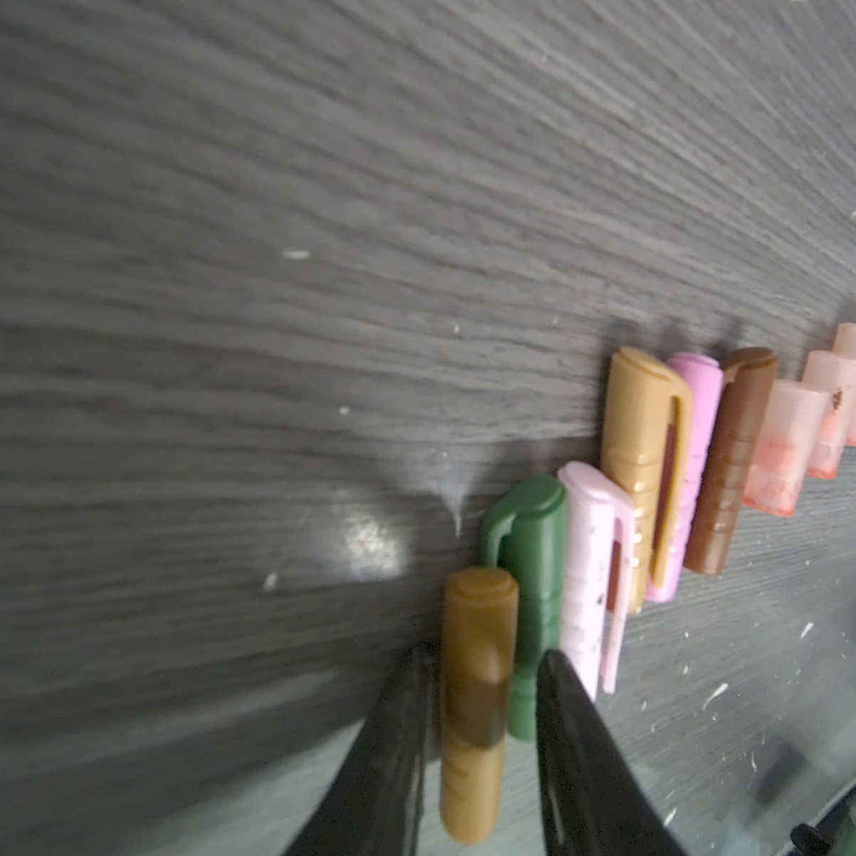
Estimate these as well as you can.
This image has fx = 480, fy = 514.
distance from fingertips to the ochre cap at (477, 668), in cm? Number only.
1.1
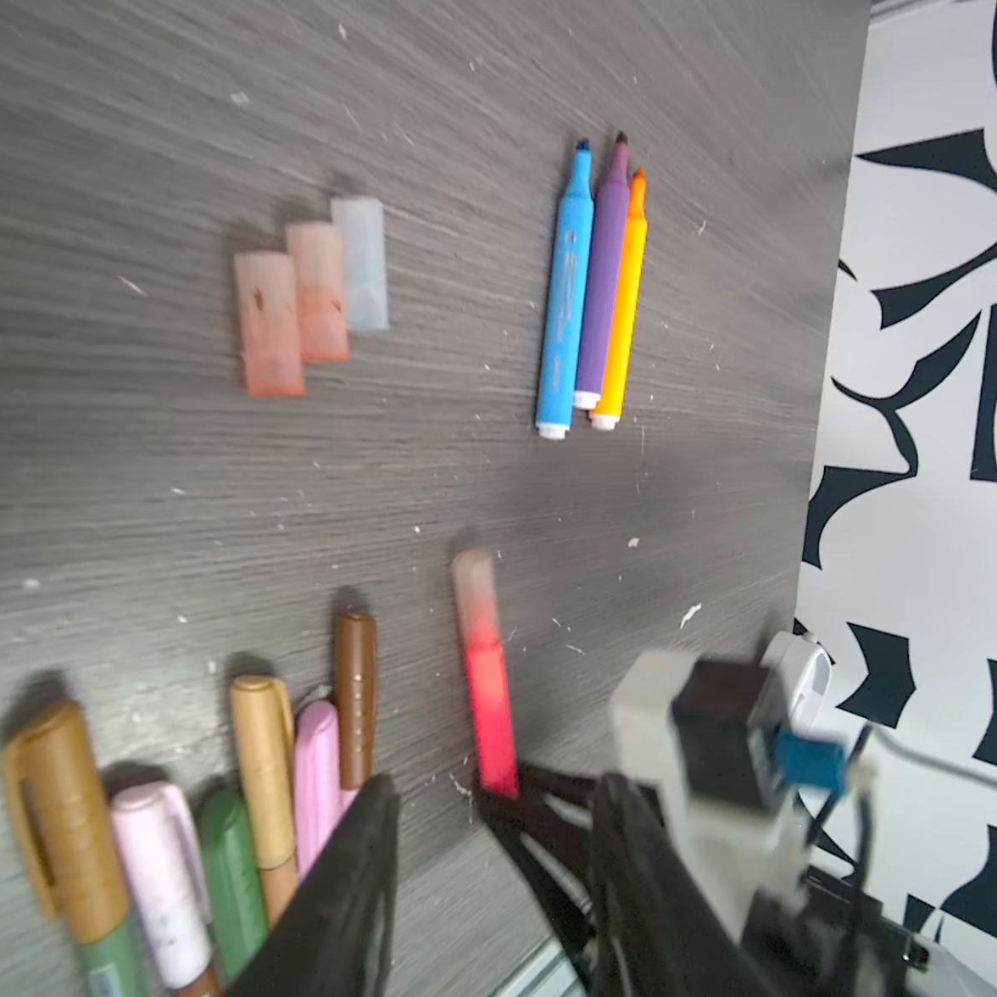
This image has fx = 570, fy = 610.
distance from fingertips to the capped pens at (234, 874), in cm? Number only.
11.8
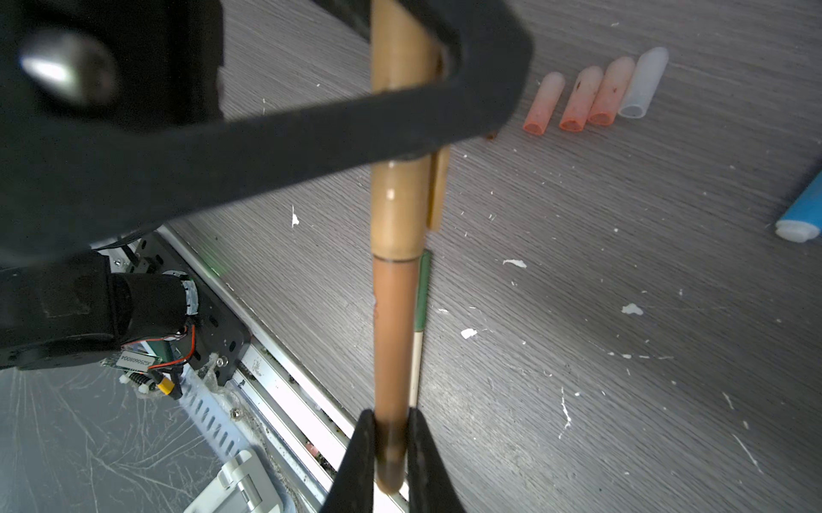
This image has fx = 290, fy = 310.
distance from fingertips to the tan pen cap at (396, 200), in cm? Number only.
7.1
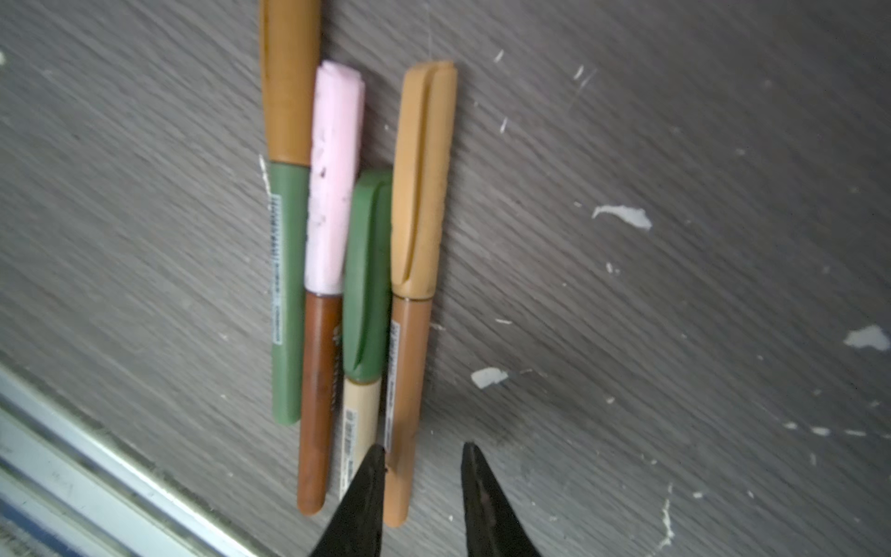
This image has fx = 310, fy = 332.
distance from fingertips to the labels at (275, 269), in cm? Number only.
7.0
